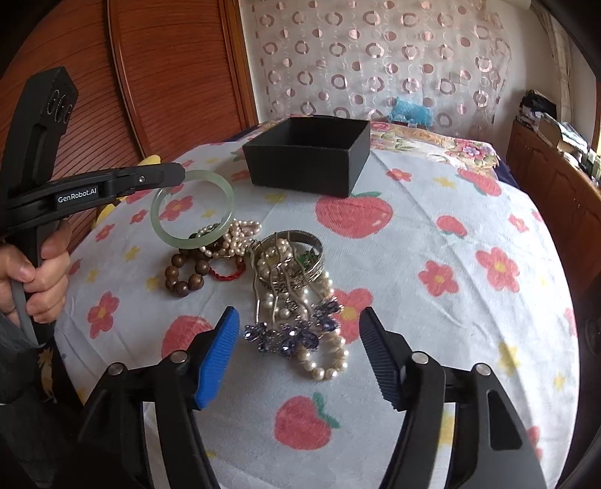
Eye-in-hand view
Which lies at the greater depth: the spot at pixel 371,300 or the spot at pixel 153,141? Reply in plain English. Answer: Out of the spot at pixel 371,300 and the spot at pixel 153,141, the one further from the camera is the spot at pixel 153,141.
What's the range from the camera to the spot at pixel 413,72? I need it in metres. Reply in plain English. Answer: As far as I can tell, the spot at pixel 413,72 is 1.300 m from the camera.
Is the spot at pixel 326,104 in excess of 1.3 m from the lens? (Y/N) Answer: Y
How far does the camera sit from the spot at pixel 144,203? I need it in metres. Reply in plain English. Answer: From the viewpoint of this photo, the spot at pixel 144,203 is 0.315 m away.
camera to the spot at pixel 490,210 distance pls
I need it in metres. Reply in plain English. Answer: The distance between the lens and the spot at pixel 490,210 is 0.209 m.
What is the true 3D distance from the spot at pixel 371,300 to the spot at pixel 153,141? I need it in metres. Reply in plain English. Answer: The Euclidean distance from the spot at pixel 371,300 to the spot at pixel 153,141 measures 1.043 m.
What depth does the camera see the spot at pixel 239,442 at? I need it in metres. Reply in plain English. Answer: Relative to the camera, the spot at pixel 239,442 sits at a depth of 0.099 m.
